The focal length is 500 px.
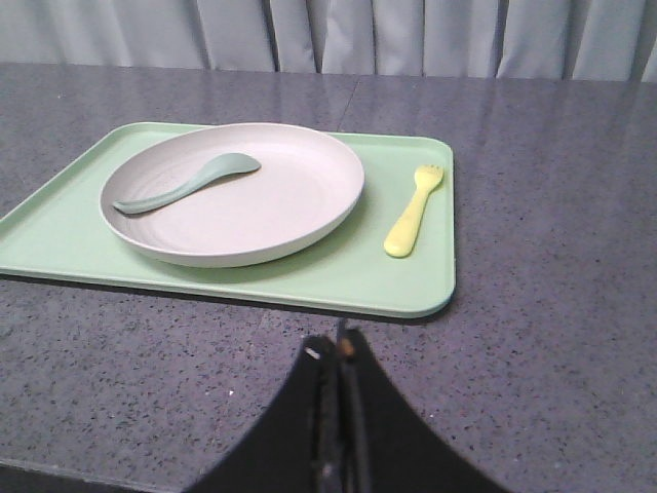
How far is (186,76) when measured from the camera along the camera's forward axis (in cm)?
76.3

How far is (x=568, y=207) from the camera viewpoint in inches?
17.49

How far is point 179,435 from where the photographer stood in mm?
277

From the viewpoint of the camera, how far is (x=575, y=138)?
556 mm

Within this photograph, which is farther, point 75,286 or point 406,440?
point 75,286

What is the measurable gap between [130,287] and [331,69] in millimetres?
511

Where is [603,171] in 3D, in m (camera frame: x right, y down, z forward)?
(0.270, -0.062, 0.495)

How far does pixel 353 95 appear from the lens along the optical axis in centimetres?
68.4

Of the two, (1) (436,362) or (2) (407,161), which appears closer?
(1) (436,362)

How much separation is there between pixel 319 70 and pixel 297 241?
0.481 m

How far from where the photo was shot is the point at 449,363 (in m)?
0.310

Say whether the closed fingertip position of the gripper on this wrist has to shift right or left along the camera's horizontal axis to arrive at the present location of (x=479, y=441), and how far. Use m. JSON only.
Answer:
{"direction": "right", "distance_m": 0.078}

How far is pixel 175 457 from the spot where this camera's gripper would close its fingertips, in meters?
0.191

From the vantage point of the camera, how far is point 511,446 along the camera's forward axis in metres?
0.266

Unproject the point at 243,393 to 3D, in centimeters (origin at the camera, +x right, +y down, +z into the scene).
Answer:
(-4.8, 9.3, 29.7)

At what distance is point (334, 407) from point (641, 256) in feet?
1.251

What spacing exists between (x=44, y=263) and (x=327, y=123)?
1.134ft

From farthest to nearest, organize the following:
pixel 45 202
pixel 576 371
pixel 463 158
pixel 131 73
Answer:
pixel 131 73
pixel 463 158
pixel 45 202
pixel 576 371

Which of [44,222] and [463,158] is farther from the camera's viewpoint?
[463,158]

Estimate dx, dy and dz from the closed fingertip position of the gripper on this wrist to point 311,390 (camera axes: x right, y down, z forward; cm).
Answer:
(-0.5, -0.5, -3.0)

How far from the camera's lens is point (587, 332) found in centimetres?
32.7

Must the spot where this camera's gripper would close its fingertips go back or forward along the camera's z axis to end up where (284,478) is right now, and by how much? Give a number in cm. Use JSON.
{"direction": "back", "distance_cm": 5.3}

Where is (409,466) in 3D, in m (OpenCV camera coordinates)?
(0.011, 0.030, 0.066)

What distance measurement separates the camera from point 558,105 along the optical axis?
63.2cm

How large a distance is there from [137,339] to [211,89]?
46.7cm

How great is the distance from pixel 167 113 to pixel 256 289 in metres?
0.375

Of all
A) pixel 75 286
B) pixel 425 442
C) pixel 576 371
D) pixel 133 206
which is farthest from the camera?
pixel 133 206
